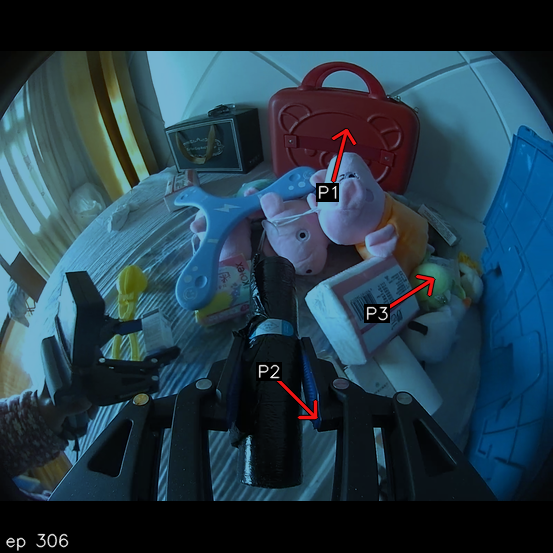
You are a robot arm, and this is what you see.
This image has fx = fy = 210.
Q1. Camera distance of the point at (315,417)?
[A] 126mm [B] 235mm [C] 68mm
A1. [C]

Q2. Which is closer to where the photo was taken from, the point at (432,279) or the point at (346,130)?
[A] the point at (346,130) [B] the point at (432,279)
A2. [B]

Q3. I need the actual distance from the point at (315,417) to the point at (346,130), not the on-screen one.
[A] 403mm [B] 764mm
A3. [A]

